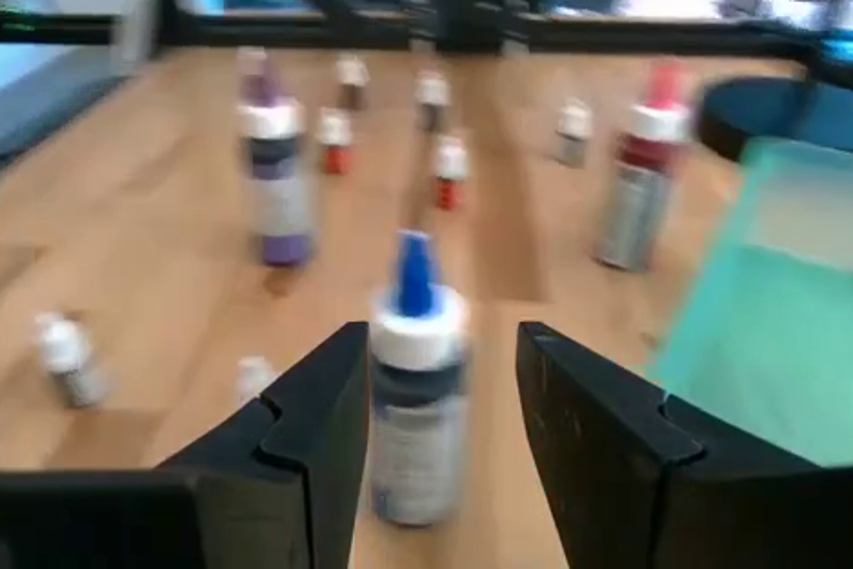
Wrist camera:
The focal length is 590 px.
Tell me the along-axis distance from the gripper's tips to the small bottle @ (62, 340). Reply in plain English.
12.3 cm forward.
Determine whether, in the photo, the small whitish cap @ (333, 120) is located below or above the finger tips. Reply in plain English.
In the photo, the small whitish cap @ (333, 120) is above the finger tips.
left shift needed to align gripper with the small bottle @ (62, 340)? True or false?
true
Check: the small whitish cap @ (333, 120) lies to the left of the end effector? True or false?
true
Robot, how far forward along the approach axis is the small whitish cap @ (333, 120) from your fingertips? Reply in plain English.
Roughly 33.8 cm ahead of the tips.
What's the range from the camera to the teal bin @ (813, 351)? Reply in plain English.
I'd say 29.1 cm.
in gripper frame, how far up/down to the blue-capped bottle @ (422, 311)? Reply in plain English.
Shift 2.3 cm down.
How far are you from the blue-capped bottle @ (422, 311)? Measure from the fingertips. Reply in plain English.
It's 6.3 cm.
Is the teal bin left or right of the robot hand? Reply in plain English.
Pretty sure it's right.
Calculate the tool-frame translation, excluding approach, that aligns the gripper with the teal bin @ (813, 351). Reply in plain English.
The sideways and vertical offset from the gripper's axis to the teal bin @ (813, 351) is 19.8 cm right and 9.7 cm down.
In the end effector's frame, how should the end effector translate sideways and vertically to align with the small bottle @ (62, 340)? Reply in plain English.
The gripper should go 15.1 cm left and 7.0 cm down.
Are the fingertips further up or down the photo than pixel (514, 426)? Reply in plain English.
The fingertips are further up in the photo.
